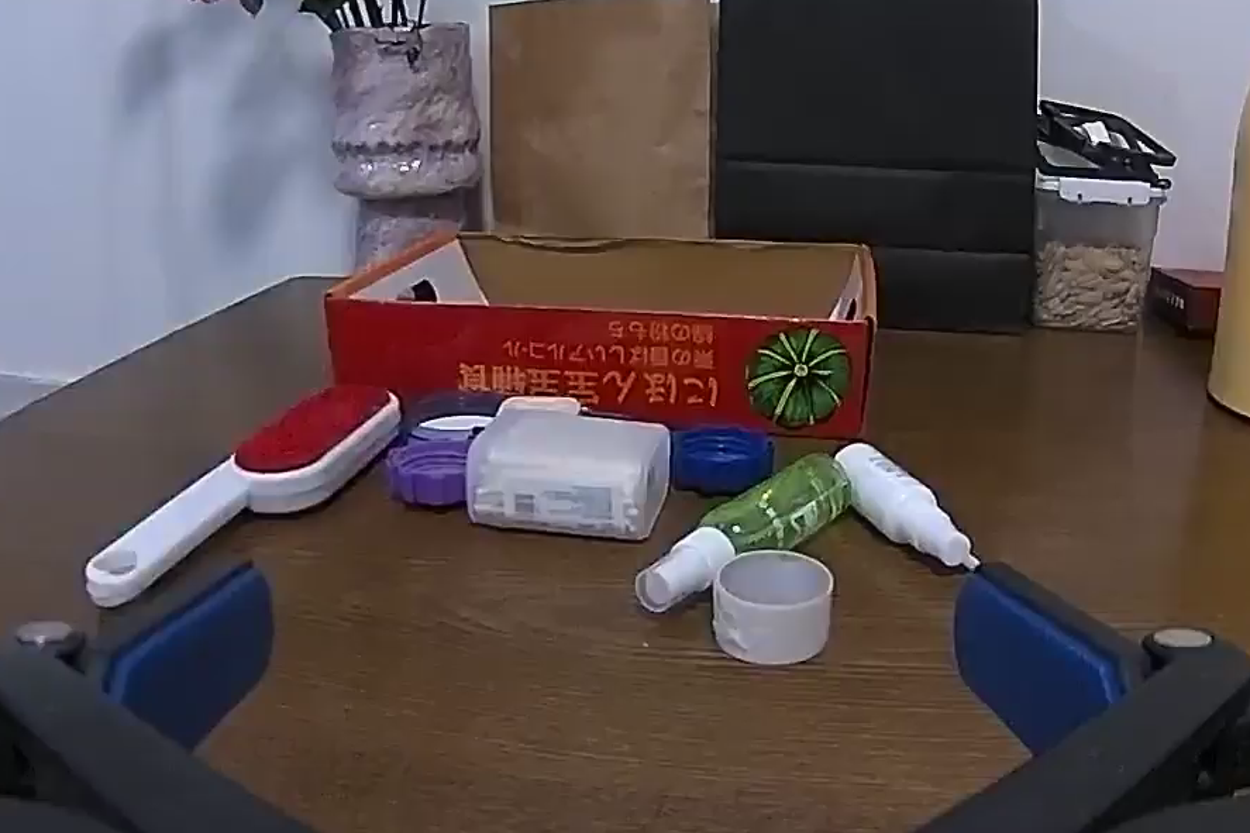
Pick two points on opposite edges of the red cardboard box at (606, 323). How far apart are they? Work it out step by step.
Actual size ≈ 32.4 cm
Endpoints: (325, 302), (869, 343)
Apparent size = √((869 - 325)² + (343 - 302)²) = 546 px
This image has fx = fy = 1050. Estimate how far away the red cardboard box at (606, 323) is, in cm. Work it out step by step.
Distance from the camera = focal length · actual size / apparent size = 1050 · 32.4 / 546 = 62.3 cm
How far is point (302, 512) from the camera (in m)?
0.495
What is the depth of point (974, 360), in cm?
72.9
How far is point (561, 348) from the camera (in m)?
0.604
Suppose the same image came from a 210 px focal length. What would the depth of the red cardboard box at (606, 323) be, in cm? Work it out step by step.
Distance from the camera = focal length · actual size / apparent size = 210 · 32.4 / 546 = 12.5 cm
